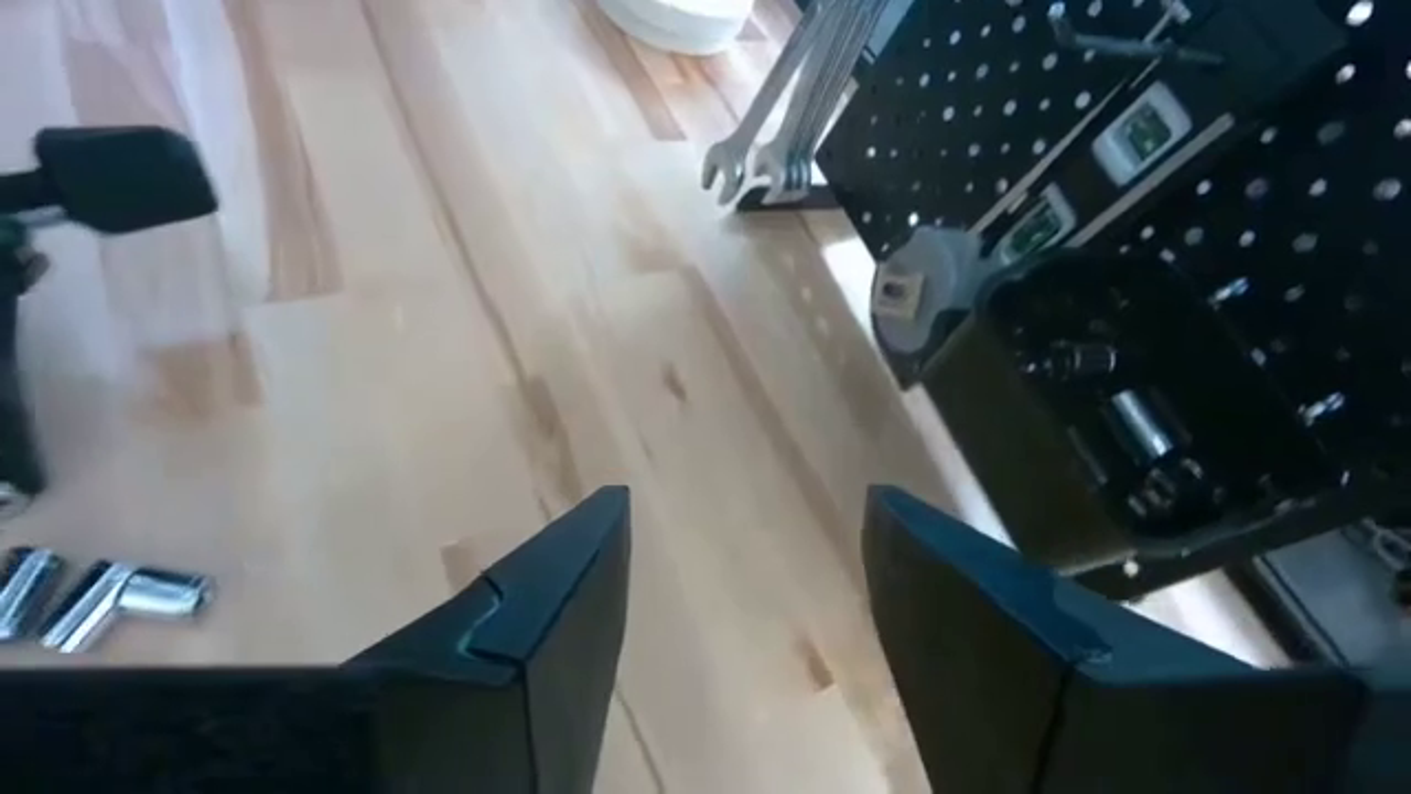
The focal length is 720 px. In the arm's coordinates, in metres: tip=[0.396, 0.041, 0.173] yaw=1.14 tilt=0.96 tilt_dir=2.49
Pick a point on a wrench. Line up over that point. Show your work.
Wrench: pixel (728, 153)
Spot straight below the gripper: (572, 706)
Gap right in the picture ≈ 0.041 m
Gap up in the picture ≈ 0.239 m
Picture right, in the arm's axes = (cos(yaw), sin(yaw)) = (cos(1.14), sin(1.14)) = (0.418, 0.909)
Picture up, in the arm's axes = (-sin(yaw), cos(yaw)) = (-0.909, 0.418)
Move = gap right × picture right + gap up × picture up = 0.041 × (0.418, 0.909) + 0.239 × (-0.909, 0.418) = (-0.200, 0.137) m
New position = tip + move = (0.396, 0.041) + (-0.200, 0.137) = (0.196, 0.178) m
Distance to move = √((-0.200)² + 0.137²) = 0.242 m
Lined up before moving (within 0.02 m)? 0.242 ≥ 0.02, so no
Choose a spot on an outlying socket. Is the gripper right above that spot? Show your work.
Outlying socket: pixel (120, 587)
Spot straight below the gripper: (572, 706)
Gap right in the picture ≈ -0.147 m
Gap up in the picture ≈ 0.024 m
Picture right, in the arm's axes = (cos(yaw), sin(yaw)) = (cos(1.14), sin(1.14)) = (0.418, 0.909)
Picture up, in the arm's axes = (-sin(yaw), cos(yaw)) = (-0.909, 0.418)
Move = gap right × picture right + gap up × picture up = -0.147 × (0.418, 0.909) + 0.024 × (-0.909, 0.418) = (-0.083, -0.124) m
New position = tip + move = (0.396, 0.041) + (-0.083, -0.124) = (0.313, -0.083) m
Distance to move = √((-0.083)² + (-0.124)²) = 0.149 m
Lined up (within 0.02 m)? 0.149 ≥ 0.02, so no
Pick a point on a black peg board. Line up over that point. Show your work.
Black peg board: pixel (973, 95)
Spot straight below the gripper: (572, 706)
Gap right in the picture ≈ 0.150 m
Gap up in the picture ≈ 0.265 m
Picture right, in the arm's axes = (cos(yaw), sin(yaw)) = (cos(1.14), sin(1.14)) = (0.418, 0.909)
Picture up, in the arm's axes = (-sin(yaw), cos(yaw)) = (-0.909, 0.418)
Move = gap right × picture right + gap up × picture up = 0.150 × (0.418, 0.909) + 0.265 × (-0.909, 0.418) = (-0.178, 0.247) m
New position = tip + move = (0.396, 0.041) + (-0.178, 0.247) = (0.218, 0.288) m
Distance to move = √((-0.178)² + 0.247²) = 0.304 m
Lined up before moving (within 0.02 m)? 0.304 ≥ 0.02, so no
